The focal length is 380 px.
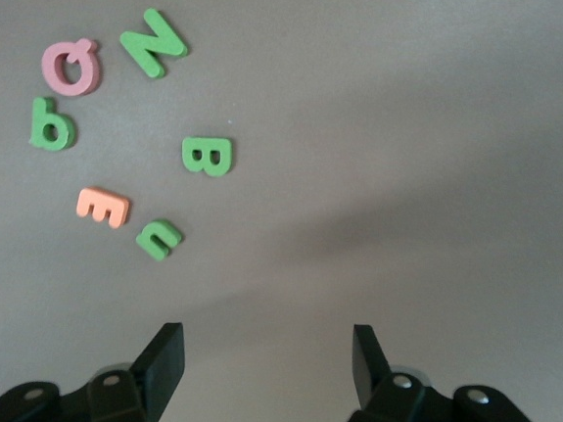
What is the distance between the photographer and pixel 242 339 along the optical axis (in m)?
0.292

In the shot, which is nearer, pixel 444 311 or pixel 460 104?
pixel 460 104

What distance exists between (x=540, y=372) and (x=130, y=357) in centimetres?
32.2

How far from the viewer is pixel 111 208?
262mm

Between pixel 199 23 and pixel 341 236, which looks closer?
pixel 199 23

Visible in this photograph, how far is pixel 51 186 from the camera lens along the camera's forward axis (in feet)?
0.878

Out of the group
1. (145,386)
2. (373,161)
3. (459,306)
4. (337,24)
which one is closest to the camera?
(145,386)

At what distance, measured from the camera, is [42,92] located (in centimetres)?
25.2

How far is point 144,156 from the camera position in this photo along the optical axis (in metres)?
0.259

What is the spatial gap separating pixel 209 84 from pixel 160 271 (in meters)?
0.138

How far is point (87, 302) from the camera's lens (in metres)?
0.289

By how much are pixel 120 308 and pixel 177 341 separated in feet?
0.530

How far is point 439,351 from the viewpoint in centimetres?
28.8

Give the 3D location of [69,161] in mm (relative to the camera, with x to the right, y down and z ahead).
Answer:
(-146, -34, 262)

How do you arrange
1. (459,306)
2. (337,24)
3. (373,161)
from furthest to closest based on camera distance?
(459,306), (373,161), (337,24)

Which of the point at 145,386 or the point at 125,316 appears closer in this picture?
the point at 145,386

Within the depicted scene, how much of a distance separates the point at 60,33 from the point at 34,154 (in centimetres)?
8.2

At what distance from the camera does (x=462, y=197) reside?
25.7 cm

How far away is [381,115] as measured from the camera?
0.807ft

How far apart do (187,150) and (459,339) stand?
0.244 metres

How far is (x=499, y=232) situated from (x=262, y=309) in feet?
0.588

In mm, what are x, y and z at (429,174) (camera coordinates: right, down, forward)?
(100, -25, 254)

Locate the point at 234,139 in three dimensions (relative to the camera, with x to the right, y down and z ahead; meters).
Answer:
(-0.031, -0.048, 0.254)
